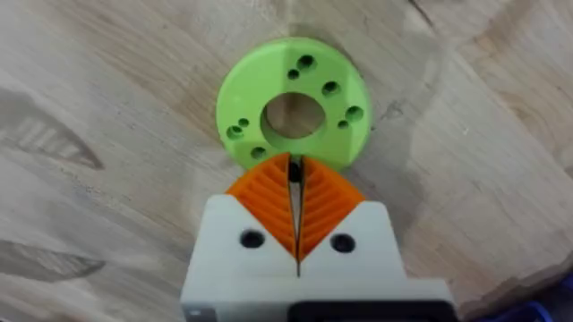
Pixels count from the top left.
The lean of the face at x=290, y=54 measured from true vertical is 84°.
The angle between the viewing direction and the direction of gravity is 31°.
